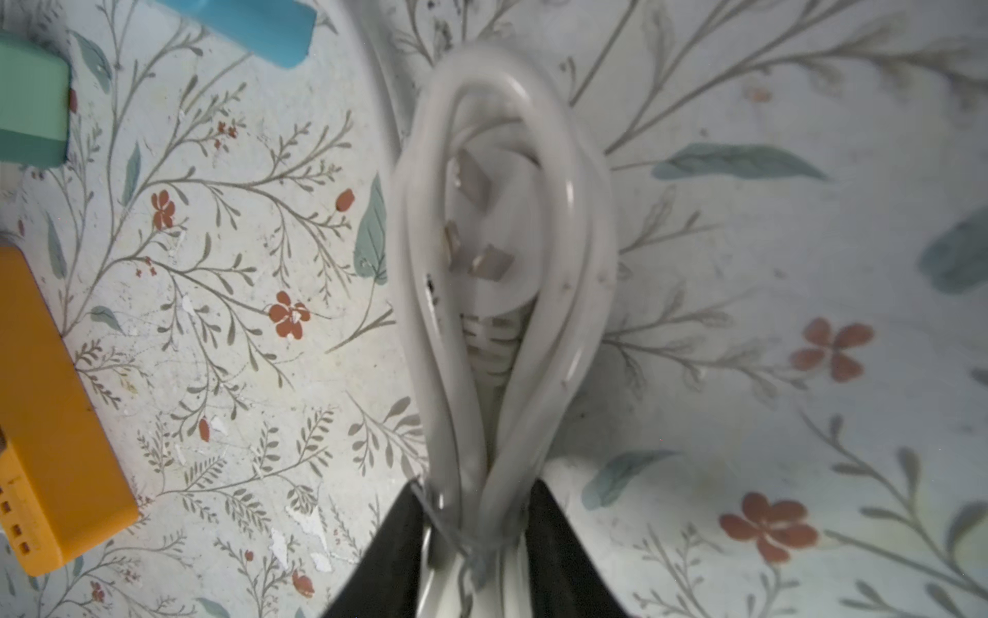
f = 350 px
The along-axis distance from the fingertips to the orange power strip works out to 0.05 metres.
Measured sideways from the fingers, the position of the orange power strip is 0.21 metres to the left.
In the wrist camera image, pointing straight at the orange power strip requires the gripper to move down.
